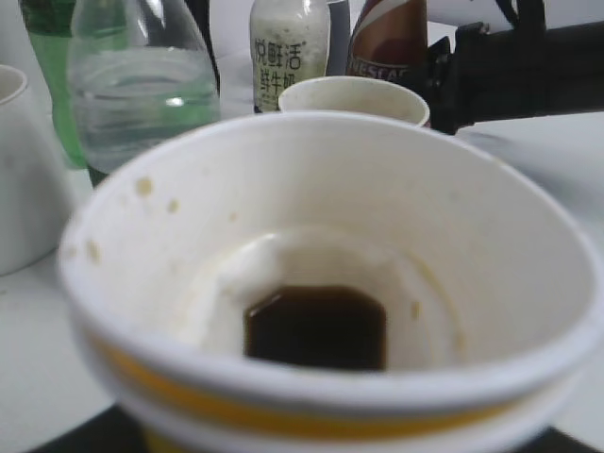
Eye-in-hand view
pixel (109,156) depth from viewpoint: 189 mm
pixel (145,57)/pixel (28,314) farther from lens: pixel (28,314)
depth reading for pixel (155,77): 178 mm
measured distance pixel (145,57) to pixel (39,348): 132 mm
3D distance between pixel (56,400) and pixel (126,59): 134 mm
pixel (126,59) z distance from camera: 175 mm
